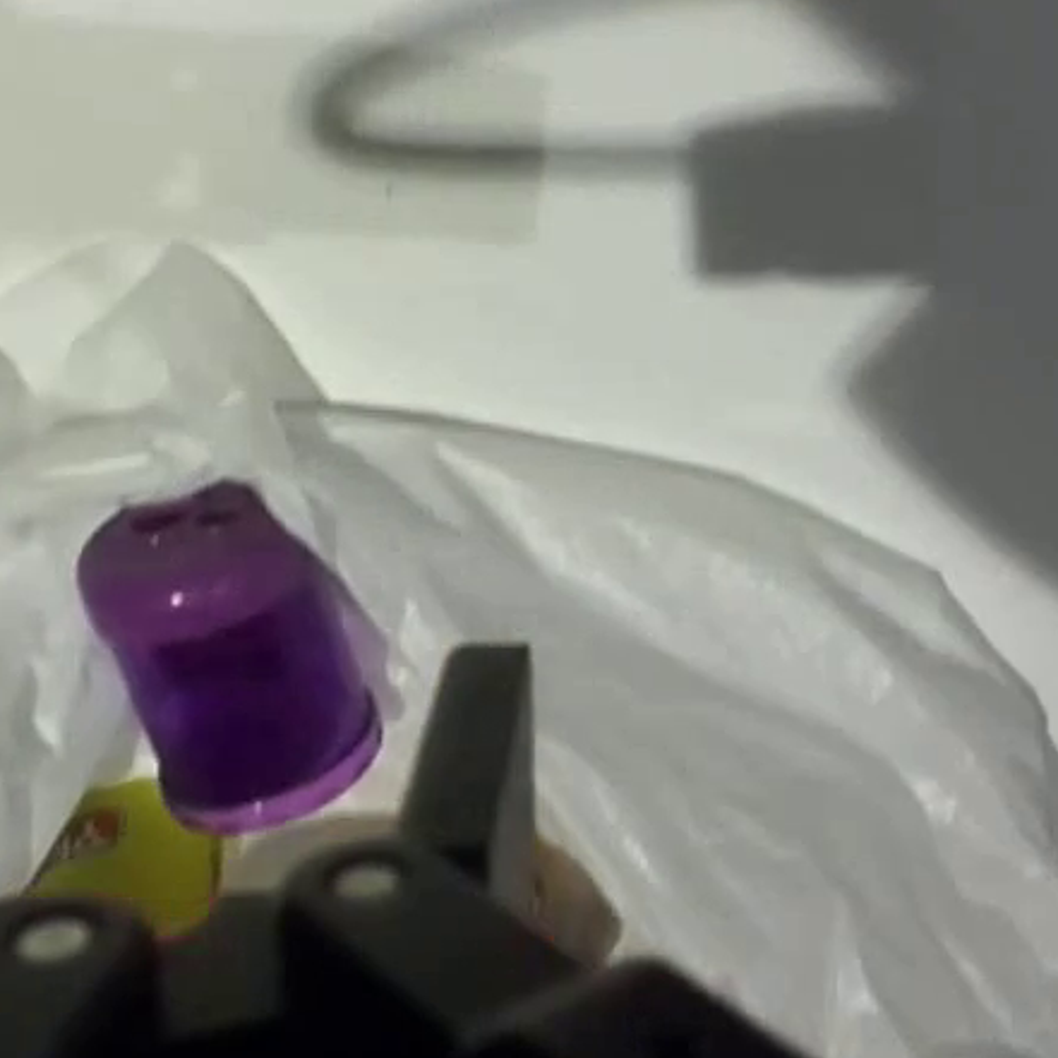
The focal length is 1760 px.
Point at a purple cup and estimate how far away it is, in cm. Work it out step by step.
Position in the image: (217, 603)
Endpoints: (173, 501), (303, 813)
Size in pixels = √((303 - 173)² + (813 - 501)²) = 338 px
True size ≈ 6.7 cm
Depth = focal length × true size / size in pixels = 1760 × 6.7 / 338 = 34.9 cm
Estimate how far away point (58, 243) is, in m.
0.332
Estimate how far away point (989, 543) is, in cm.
37.2
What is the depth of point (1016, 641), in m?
0.384
